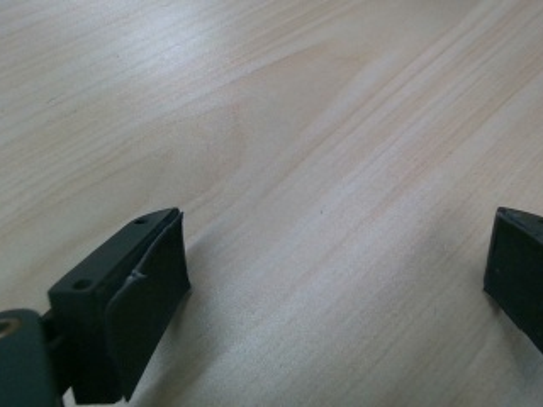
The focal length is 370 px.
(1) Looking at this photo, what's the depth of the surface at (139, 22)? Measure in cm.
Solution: 16.0 cm
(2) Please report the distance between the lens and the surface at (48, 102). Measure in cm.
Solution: 14.2 cm
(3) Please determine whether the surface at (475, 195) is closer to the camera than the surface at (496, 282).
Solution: No
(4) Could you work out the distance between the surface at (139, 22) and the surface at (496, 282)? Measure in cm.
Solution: 16.4 cm
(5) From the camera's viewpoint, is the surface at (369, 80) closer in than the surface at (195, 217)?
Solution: No
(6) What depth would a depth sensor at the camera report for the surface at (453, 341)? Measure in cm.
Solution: 9.3 cm
